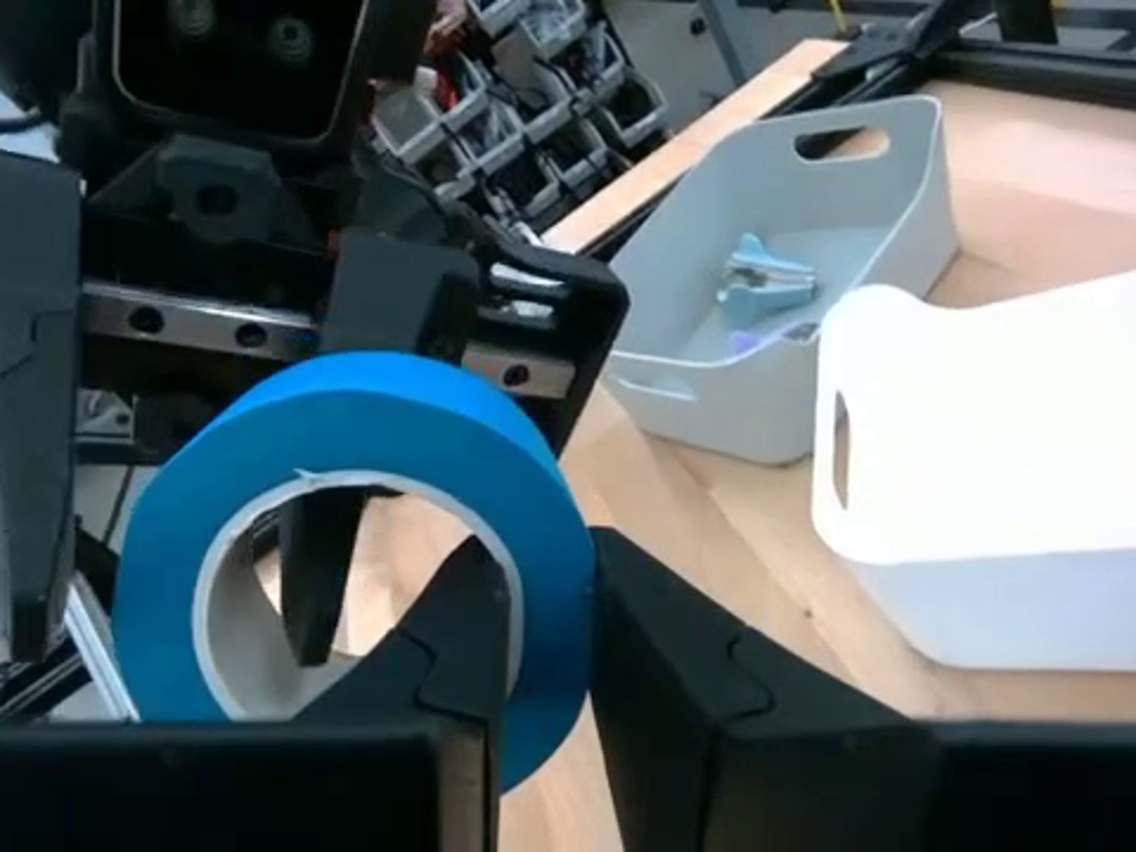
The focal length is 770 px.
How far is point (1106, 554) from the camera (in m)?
0.204
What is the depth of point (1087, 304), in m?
0.290
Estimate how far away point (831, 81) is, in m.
0.563
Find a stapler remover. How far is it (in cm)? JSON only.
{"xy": [763, 280], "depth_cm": 47.1}
